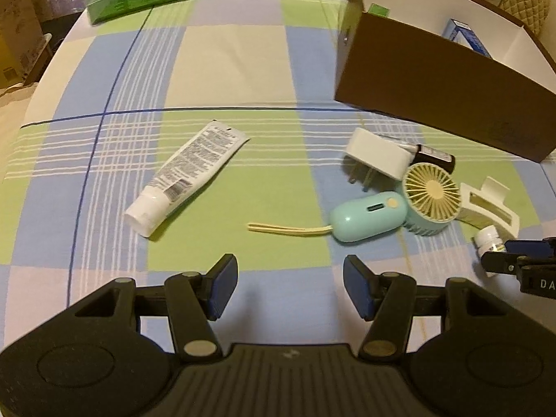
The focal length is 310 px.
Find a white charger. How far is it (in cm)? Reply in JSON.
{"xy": [381, 155], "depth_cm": 25.4}
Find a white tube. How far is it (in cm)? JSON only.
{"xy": [203, 155], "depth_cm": 27.3}
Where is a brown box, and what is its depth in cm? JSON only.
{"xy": [514, 103], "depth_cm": 28.2}
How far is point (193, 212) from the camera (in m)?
0.249
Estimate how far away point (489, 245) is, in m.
0.246
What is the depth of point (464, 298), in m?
0.076
